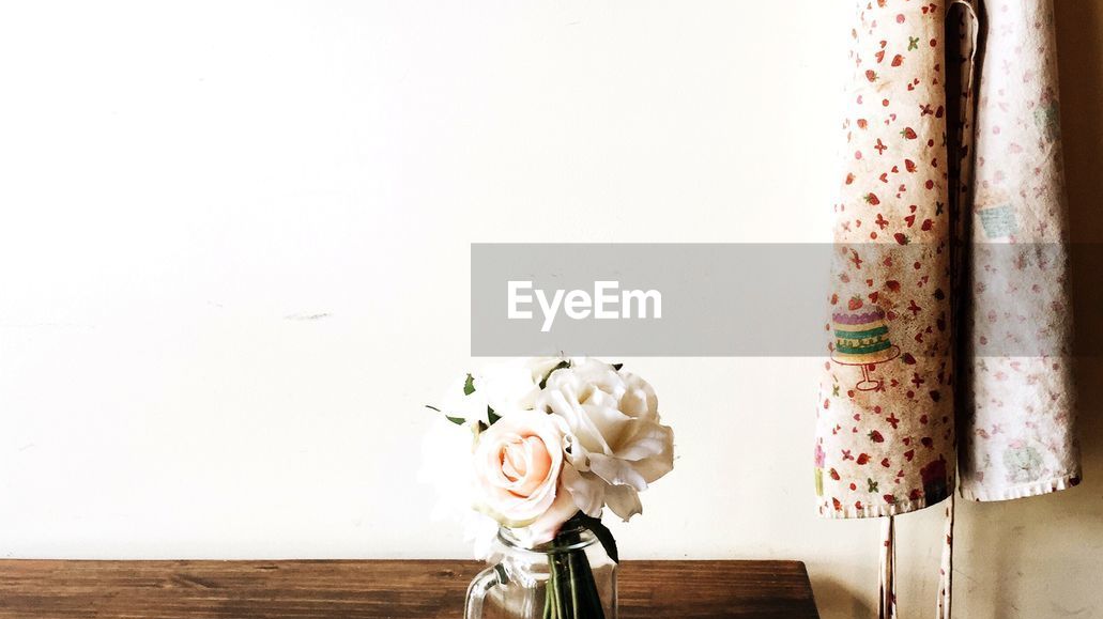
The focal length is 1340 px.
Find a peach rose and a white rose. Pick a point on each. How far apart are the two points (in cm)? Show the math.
Peach rose: pixel (520, 468), depth ≈ 89.3 cm
White rose: pixel (611, 428), depth ≈ 91.4 cm
Gap across the image ≈ 6.4 cm
Depth gap = 91.4 − 89.3 = 2.1 cm
Straight-line distance = √(gap across the image² + depth gap²) = √(6.4² + 2.1²) = 6.7 cm
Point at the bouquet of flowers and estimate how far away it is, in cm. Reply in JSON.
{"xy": [562, 475], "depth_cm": 89.7}
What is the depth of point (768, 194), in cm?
118.6
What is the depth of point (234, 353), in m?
1.21
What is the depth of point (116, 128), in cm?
118.1
